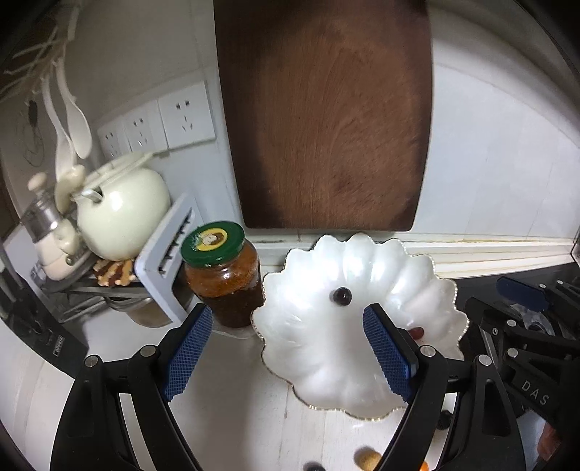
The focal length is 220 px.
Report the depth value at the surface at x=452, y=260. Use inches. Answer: about 14.6 inches
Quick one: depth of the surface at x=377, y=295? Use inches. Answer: about 13.2 inches
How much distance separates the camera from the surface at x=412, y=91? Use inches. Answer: about 7.5 inches
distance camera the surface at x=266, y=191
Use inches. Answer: about 12.1 inches
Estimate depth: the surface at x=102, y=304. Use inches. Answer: about 14.5 inches
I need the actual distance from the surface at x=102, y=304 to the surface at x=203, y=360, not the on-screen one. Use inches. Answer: about 12.4 inches
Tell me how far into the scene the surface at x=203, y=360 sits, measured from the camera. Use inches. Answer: about 11.1 inches
